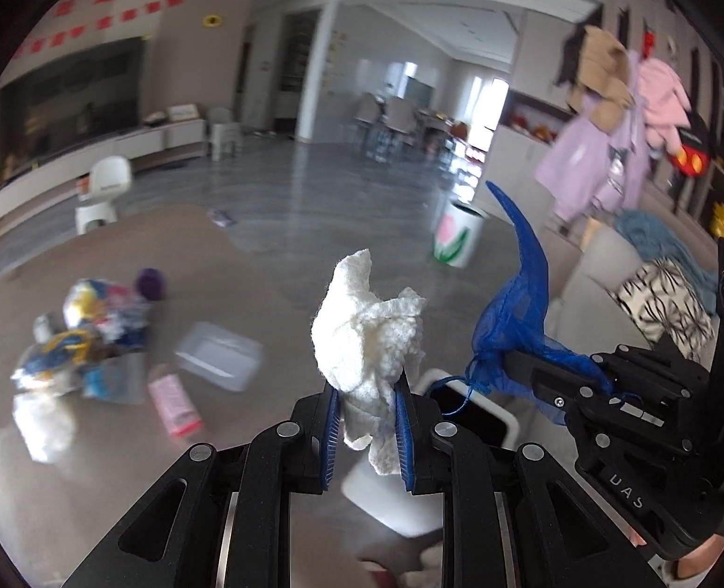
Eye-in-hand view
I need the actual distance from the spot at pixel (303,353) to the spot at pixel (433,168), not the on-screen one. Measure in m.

4.005

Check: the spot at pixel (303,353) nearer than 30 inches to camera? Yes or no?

Yes.

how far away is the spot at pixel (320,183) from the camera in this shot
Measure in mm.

2171

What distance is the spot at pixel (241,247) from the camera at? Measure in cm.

126.1

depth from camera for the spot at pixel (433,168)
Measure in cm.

372.7

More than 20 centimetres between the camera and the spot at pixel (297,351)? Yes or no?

Yes.

